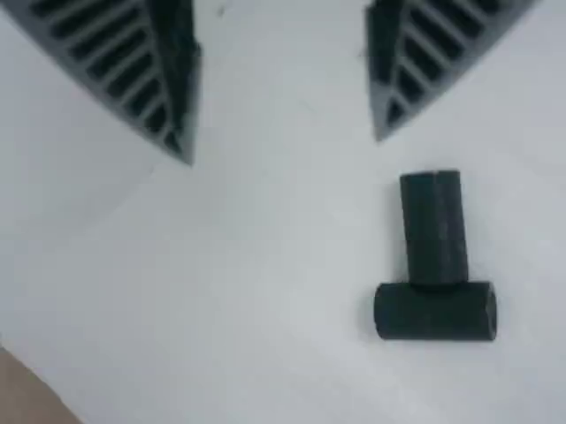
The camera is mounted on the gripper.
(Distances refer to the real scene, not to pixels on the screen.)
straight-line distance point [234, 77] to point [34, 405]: 9.4 in
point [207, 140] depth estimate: 10.7 in
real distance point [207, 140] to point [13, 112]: 4.7 in
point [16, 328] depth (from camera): 9.3 in
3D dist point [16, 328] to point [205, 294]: 4.3 in
